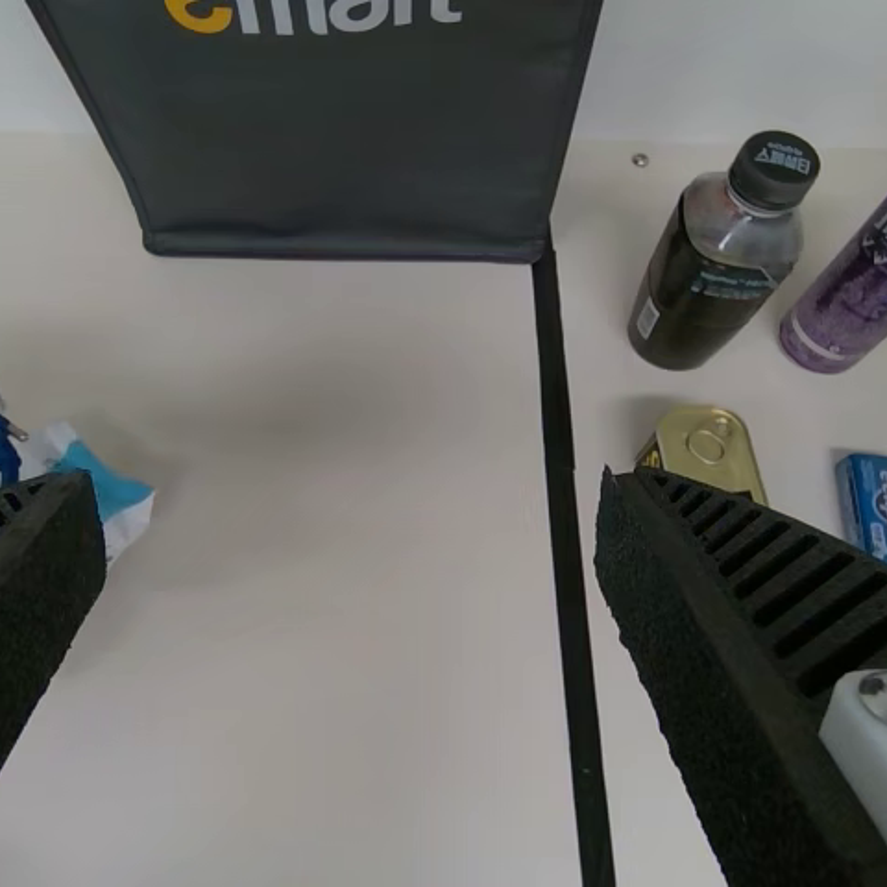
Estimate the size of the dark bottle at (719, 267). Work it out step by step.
True size ≈ 16.0 cm
Opposite edges: (672, 368), (783, 134)
Size in pixels = √((783 − 672)² + (368 − 134)²) = 259 px
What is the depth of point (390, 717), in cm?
40.8
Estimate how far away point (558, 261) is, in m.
0.543
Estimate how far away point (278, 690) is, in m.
0.413
